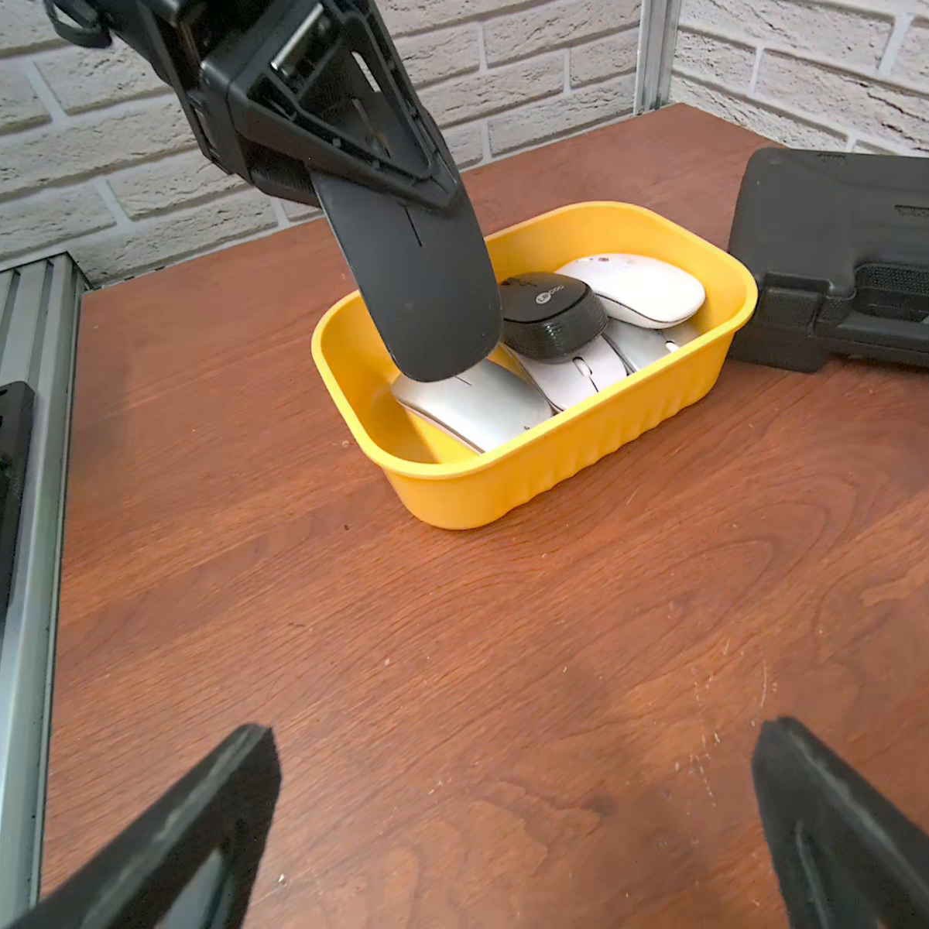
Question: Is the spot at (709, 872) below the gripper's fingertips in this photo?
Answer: yes

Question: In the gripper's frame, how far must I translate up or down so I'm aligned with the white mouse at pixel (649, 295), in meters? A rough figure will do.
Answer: up: 0.03m

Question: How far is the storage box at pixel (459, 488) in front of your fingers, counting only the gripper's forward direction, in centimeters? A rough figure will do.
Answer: 16cm

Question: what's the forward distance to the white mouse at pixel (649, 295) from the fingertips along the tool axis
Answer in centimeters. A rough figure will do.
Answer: 27cm

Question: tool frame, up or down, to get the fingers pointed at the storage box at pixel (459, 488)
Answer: down

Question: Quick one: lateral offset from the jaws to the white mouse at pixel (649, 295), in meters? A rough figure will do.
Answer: right: 0.08m

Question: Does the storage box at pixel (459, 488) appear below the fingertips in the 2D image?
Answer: no

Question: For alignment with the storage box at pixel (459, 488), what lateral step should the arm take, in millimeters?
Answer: left: 31mm

